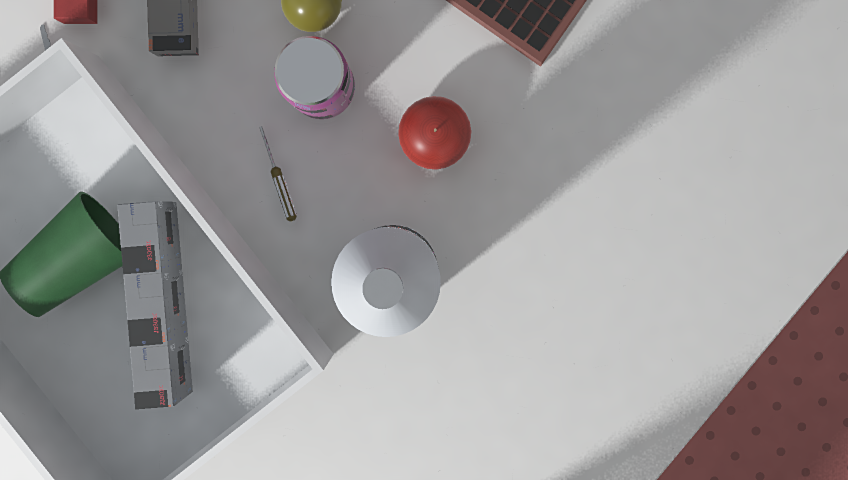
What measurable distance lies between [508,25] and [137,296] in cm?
44.2

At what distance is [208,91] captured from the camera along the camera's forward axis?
1163 millimetres

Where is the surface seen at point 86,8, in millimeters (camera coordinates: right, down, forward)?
(-327, -225, 1127)

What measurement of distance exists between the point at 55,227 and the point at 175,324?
5.68 inches

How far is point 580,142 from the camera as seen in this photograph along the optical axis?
1.165 meters

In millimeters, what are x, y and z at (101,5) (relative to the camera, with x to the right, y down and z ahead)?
(-322, -234, 1161)

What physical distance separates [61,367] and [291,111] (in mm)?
345

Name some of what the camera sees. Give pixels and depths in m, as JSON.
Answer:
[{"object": "screwdriver", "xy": [280, 185], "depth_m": 1.155}, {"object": "jar", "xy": [314, 77], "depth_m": 1.031}]

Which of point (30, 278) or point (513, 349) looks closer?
point (30, 278)

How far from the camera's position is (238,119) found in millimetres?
1164

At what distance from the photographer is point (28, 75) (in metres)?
1.047

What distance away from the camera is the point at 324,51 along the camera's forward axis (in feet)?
3.381

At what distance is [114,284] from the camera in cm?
116.5

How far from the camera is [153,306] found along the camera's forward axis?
1076mm

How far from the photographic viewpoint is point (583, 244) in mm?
1167

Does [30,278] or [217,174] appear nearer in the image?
[30,278]

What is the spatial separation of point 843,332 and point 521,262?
0.925m
